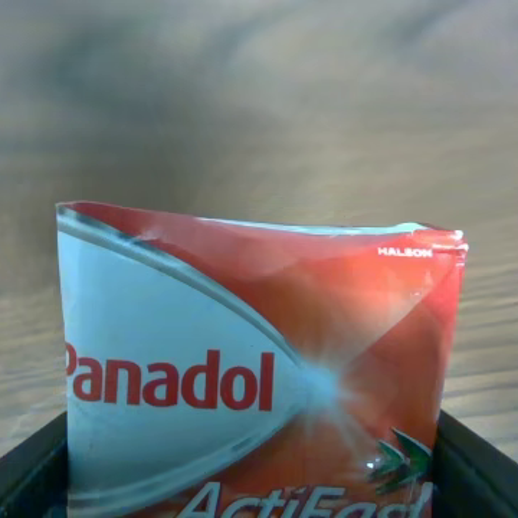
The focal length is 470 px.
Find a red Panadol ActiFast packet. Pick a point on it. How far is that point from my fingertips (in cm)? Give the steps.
Where the fingertips would meet: at (235, 425), depth ≈ 9.5 cm
Red Panadol ActiFast packet: at (258, 331), depth ≈ 7.0 cm
Ahead = object depth − fingertip depth = 7.0 − 9.5 = -2.5 cm
Right of the fingertips ≈ 0.4 cm
Down from the fingertips ≈ -2.3 cm
Total distance = √(ahead² + right² + down²) = √((-2.5)² + 0.4² + (-2.3)²) = 3.4 cm
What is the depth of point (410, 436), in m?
0.074
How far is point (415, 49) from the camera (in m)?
0.298
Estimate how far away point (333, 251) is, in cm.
7.2
